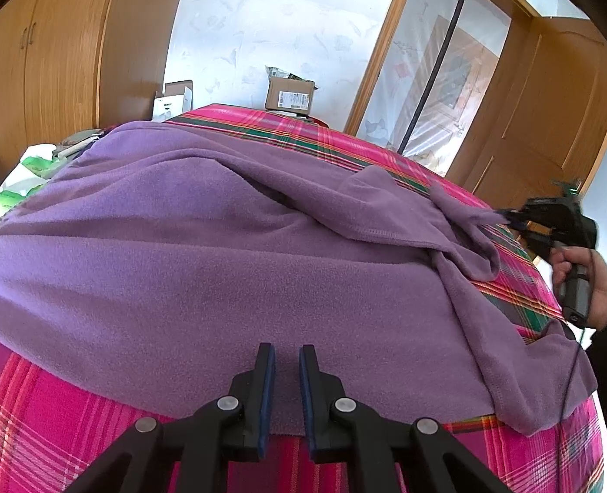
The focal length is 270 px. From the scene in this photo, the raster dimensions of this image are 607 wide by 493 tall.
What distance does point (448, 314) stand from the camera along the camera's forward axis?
0.177 m

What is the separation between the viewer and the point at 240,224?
17.4 centimetres

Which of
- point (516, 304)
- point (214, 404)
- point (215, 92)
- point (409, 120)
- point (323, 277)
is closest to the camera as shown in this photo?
point (214, 404)

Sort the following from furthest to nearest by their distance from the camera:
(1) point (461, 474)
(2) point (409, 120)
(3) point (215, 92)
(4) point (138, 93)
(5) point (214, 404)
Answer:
(2) point (409, 120)
(3) point (215, 92)
(4) point (138, 93)
(5) point (214, 404)
(1) point (461, 474)

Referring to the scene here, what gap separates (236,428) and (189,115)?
485 mm

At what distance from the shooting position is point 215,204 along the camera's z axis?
167 millimetres

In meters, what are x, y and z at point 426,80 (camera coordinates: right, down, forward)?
(0.756, -1.046, 1.281)

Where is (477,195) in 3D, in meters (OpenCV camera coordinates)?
(0.981, -0.321, 1.264)

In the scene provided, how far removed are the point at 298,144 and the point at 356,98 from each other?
3.220 ft

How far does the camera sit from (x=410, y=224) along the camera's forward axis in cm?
21.4

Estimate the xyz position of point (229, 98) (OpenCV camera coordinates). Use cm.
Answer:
(-34.1, -73.7, 112.4)

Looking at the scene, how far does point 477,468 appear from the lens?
3.9cm

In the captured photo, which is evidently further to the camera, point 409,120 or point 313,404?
point 409,120

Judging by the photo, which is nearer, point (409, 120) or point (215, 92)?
point (215, 92)

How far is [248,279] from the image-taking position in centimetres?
14.2

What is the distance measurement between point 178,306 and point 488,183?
1.556 metres

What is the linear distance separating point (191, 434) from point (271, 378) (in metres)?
0.044

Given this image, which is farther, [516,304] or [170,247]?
[516,304]

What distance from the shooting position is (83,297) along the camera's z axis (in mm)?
106

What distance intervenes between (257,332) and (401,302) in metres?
0.099

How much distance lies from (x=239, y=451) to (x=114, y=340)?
8.4 centimetres

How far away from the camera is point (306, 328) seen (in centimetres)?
13.4

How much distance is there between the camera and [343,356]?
12.9cm
